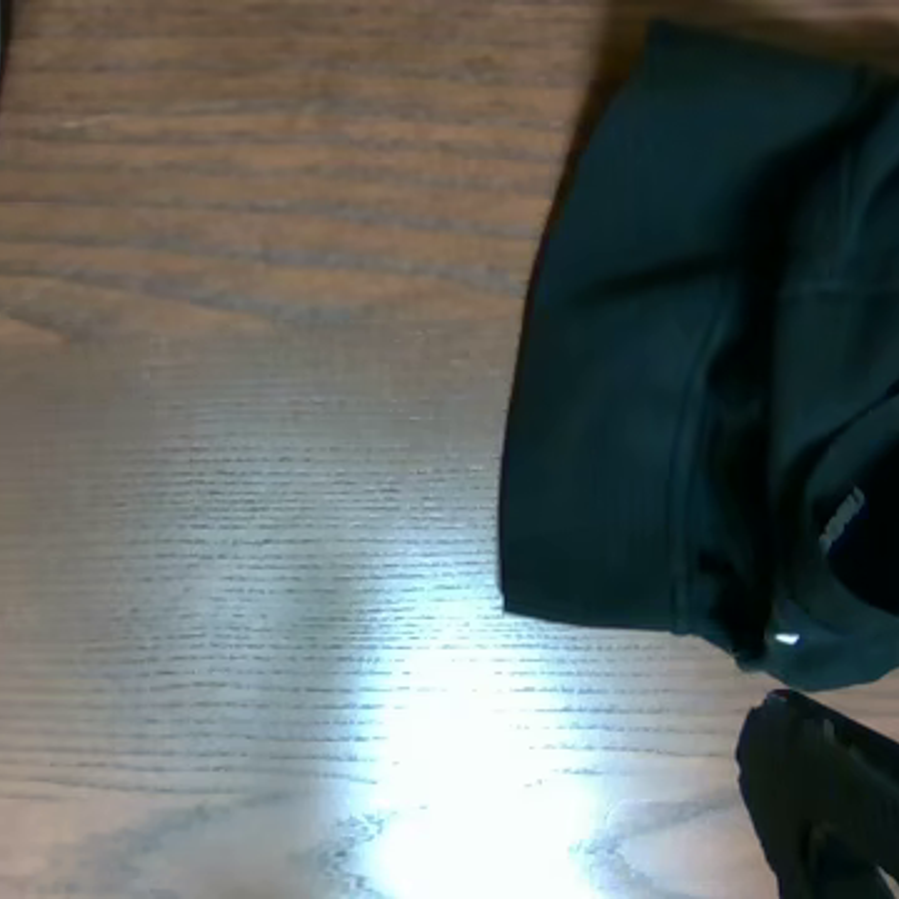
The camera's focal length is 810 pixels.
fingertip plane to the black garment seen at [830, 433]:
14.1 cm
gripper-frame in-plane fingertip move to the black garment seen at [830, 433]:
13.8 cm to the right, 2.6 cm down
